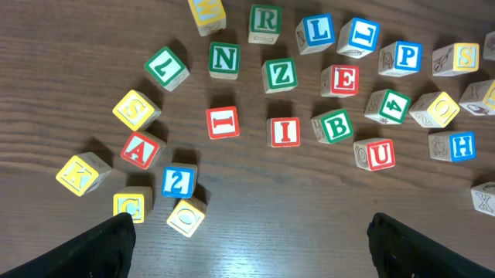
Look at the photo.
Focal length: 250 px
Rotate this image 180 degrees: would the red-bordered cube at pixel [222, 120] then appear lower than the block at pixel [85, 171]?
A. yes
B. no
A
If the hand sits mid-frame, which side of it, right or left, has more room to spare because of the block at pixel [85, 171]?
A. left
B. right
B
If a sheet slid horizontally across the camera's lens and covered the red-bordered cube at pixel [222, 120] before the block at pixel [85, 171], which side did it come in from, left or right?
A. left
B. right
B
